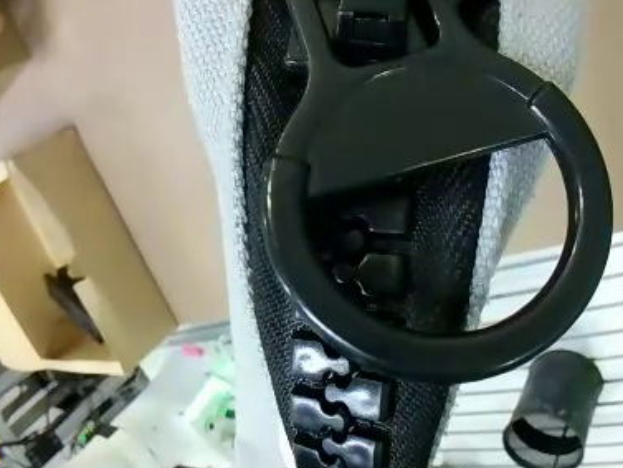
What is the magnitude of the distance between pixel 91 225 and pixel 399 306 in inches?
21.15

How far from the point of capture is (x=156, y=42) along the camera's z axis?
1.491 ft

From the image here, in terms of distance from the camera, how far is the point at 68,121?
0.56 m

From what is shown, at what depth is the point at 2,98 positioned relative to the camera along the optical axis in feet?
1.99

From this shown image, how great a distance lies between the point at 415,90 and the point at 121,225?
556 mm

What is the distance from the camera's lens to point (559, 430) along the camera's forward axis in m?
0.51

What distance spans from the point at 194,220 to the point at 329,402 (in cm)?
46.9

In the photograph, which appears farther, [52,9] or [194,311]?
[194,311]

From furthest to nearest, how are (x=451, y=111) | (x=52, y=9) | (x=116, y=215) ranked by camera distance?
(x=116, y=215)
(x=52, y=9)
(x=451, y=111)

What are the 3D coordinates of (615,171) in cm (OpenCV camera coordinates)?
(17.7, -4.0, 32.0)

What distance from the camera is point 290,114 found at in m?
0.08

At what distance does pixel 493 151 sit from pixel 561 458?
0.53 meters

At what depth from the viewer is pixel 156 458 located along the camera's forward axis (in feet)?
2.57

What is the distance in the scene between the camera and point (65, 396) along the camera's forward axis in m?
2.72

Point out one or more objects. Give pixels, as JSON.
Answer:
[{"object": "stapler", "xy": [68, 303]}]

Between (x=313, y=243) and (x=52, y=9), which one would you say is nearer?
(x=313, y=243)

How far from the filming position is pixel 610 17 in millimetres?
282

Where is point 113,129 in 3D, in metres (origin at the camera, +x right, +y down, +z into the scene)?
(-0.183, -0.098, 0.531)
